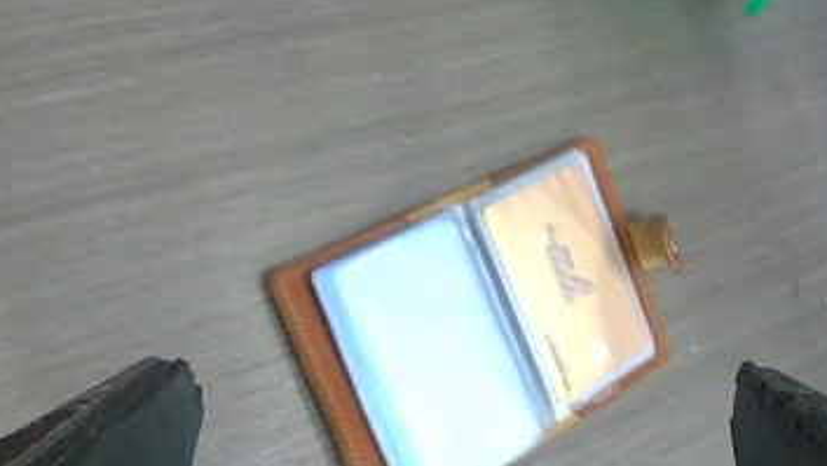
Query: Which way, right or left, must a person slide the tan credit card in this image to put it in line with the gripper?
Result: left
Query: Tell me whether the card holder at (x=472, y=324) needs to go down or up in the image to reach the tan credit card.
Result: up
